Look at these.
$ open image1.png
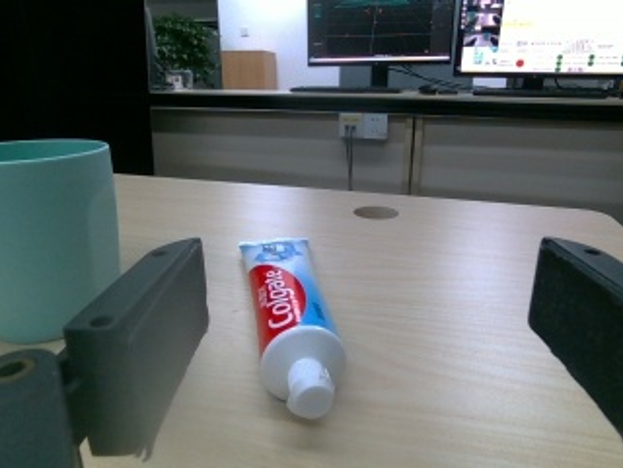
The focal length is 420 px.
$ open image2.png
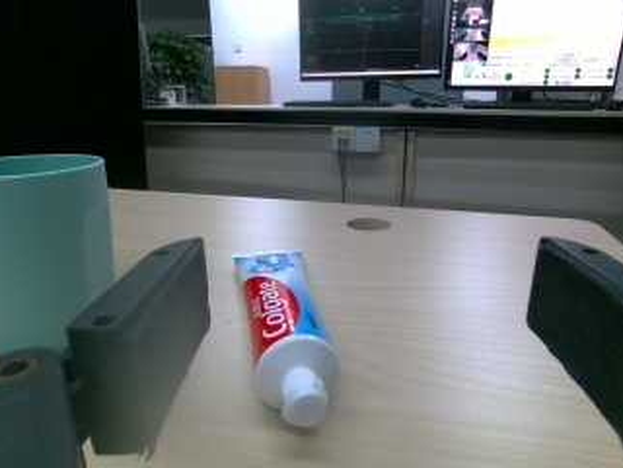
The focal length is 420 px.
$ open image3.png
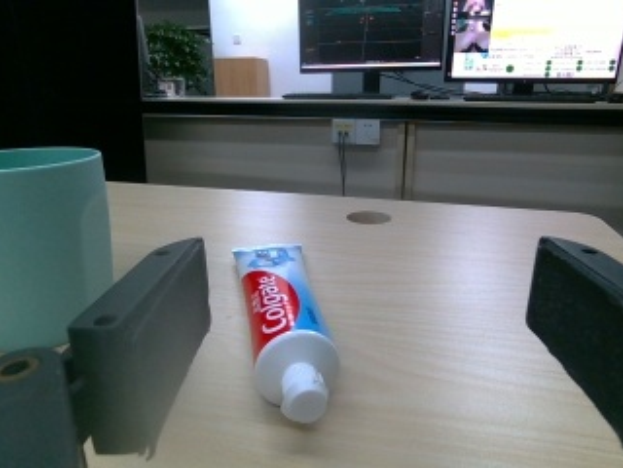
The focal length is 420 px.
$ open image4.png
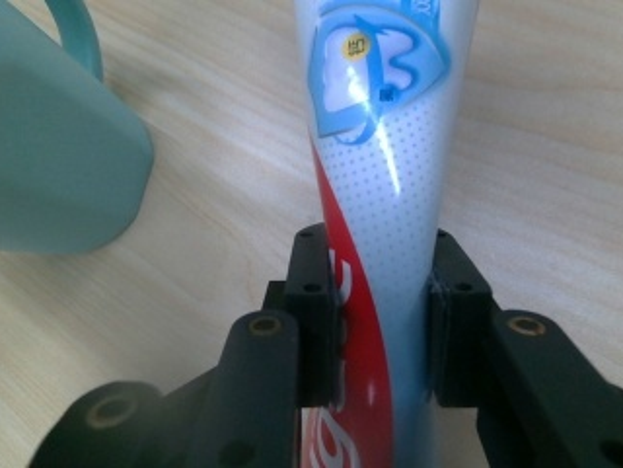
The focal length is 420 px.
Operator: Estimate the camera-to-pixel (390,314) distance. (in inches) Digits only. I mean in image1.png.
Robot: 10.2
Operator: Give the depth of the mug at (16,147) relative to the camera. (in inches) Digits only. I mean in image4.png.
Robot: 4.9
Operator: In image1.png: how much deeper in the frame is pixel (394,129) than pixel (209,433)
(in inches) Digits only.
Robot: 50.8
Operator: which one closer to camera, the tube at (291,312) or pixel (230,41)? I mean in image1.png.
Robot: tube at (291,312)
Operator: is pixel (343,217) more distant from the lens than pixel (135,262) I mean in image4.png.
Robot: No
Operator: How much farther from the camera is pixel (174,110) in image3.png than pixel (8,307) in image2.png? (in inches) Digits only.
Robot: 45.5
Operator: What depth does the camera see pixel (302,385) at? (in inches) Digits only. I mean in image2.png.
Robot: 6.6
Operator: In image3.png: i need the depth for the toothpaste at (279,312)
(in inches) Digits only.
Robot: 8.0
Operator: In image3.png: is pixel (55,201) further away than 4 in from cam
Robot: Yes
